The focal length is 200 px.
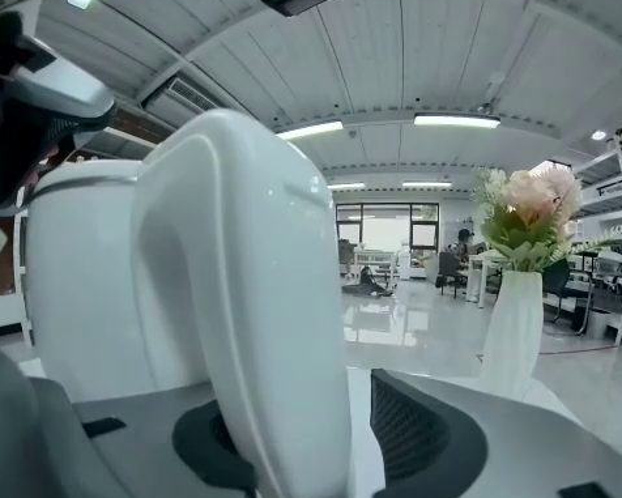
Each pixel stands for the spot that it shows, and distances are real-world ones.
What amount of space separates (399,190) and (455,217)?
5.519 ft

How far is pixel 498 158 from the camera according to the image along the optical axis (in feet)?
9.714

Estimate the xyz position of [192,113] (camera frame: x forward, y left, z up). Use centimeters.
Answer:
(236.2, 168.5, 194.0)

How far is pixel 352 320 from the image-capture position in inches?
81.70

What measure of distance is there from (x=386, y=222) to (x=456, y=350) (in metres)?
4.353

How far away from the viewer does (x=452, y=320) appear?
1809 millimetres

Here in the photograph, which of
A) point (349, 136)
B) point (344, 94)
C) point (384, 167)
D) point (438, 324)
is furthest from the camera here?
point (384, 167)

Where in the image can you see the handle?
[255, 322]

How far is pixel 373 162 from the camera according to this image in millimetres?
4375

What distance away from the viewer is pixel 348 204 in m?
5.509

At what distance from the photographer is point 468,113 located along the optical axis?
2159 mm

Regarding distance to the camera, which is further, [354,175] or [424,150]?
[354,175]

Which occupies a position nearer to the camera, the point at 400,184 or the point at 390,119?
the point at 390,119

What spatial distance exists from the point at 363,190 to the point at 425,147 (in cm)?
215.4

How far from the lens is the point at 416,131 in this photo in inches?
116.96

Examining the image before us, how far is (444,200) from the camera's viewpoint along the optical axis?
4.530 m

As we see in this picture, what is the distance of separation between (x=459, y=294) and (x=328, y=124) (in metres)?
3.696

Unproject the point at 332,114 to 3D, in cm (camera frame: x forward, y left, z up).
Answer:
(289.3, -30.4, 217.2)
